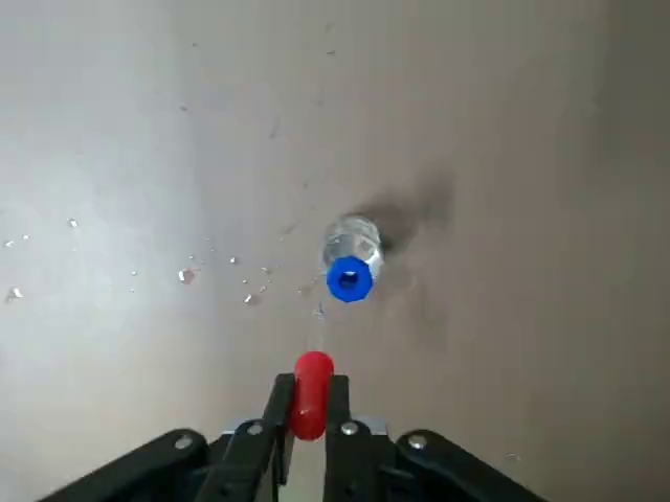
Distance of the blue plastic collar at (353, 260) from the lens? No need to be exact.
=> It's roughly 31 centimetres from the lens.
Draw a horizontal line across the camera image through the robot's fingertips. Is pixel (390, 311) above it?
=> Yes.
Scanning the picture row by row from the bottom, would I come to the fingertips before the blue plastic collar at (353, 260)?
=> Yes.
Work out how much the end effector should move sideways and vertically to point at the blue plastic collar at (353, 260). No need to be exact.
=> The move is 2 centimetres to the right and 3 centimetres up.
